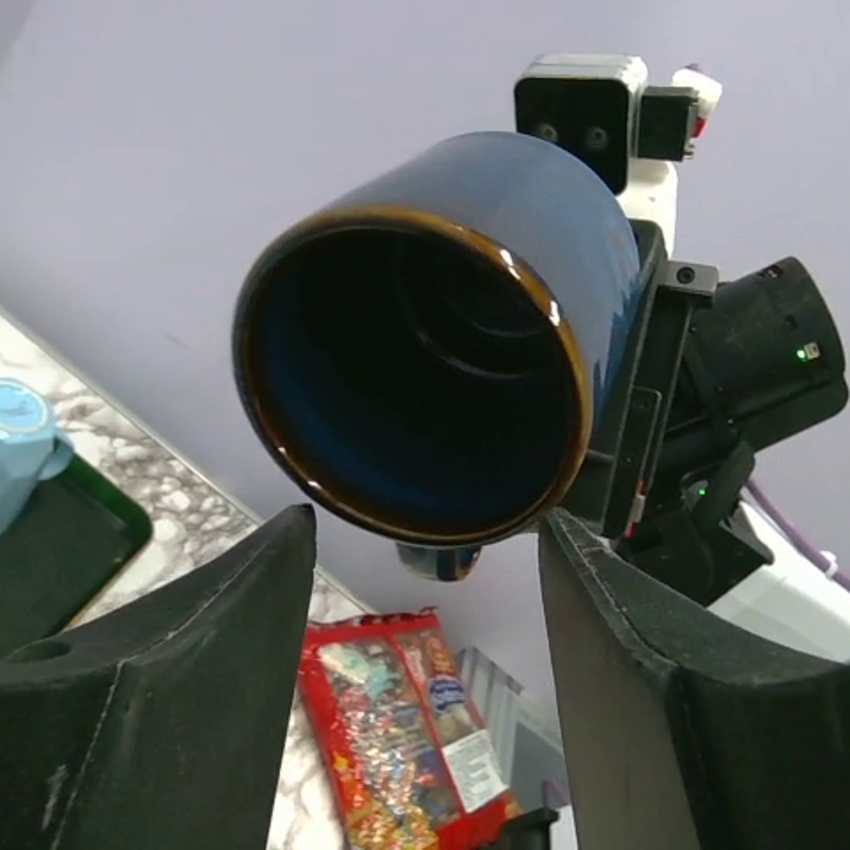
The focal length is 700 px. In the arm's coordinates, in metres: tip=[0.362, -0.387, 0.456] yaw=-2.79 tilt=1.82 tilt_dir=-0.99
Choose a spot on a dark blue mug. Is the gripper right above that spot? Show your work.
Dark blue mug: pixel (432, 328)
Where the gripper would land: (424, 520)
Gap right in the picture ≈ -0.017 m
Gap up in the picture ≈ 0.037 m
Picture right, in the arm's axes = (cos(yaw), sin(yaw)) = (cos(-2.79), sin(-2.79)) = (-0.939, -0.344)
Picture up, in the arm's axes = (-sin(yaw), cos(yaw)) = (0.344, -0.939)
Move = gap right × picture right + gap up × picture up = -0.017 × (-0.939, -0.344) + 0.037 × (0.344, -0.939) = (0.029, -0.029) m
New position = tip + move = (0.362, -0.387) + (0.029, -0.029) = (0.391, -0.416) m
Length of the move = √(0.029² + (-0.029)²) = 0.041 m
Lined up (within 0.02 m)? 0.041 ≥ 0.02, so no
